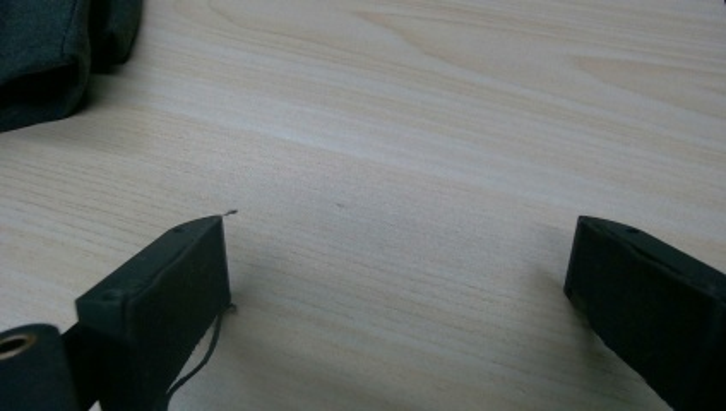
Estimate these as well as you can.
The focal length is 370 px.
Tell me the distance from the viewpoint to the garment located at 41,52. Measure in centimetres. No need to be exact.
13
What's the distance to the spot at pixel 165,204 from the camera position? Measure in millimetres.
124
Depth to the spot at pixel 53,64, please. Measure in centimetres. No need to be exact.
13
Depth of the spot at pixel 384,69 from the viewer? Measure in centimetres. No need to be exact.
15
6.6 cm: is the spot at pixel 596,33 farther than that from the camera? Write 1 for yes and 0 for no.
1
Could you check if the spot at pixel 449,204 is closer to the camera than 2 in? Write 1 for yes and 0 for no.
0
